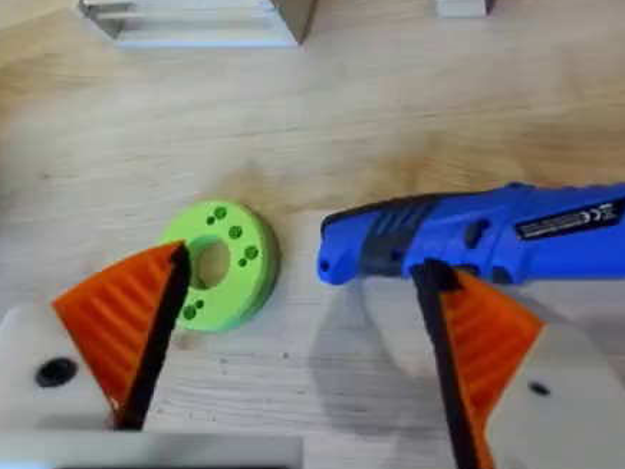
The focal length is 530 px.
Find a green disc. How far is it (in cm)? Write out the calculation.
Location: (214, 222)
Endpoints: (211, 202), (236, 324)
Size in pixels = √((236 - 211)² + (324 - 202)²) = 125 px
Real size ≈ 8.5 cm
Distance = focal length · real size / size in pixels = 530 · 8.5 / 125 = 36.0 cm
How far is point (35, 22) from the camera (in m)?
0.52
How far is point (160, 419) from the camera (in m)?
0.35
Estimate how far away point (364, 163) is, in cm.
34.2
